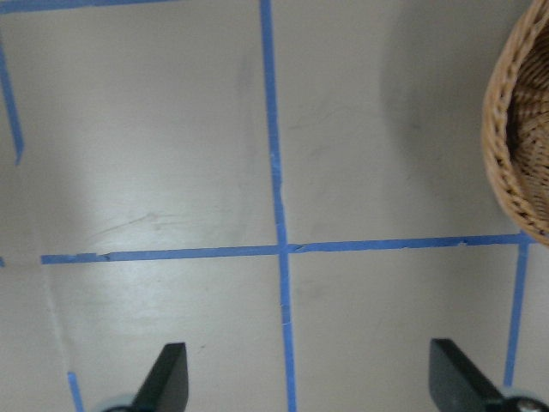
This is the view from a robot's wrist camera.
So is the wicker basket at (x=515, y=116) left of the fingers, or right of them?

Right, no doubt.

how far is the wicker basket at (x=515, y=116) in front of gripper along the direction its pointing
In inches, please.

That'd be 7.9 inches.

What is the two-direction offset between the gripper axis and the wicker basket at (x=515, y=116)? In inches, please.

You'd move 7.7 inches right and 4.5 inches up.

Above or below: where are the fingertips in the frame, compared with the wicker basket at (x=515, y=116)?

The fingertips appear below the wicker basket at (x=515, y=116) in the frame.

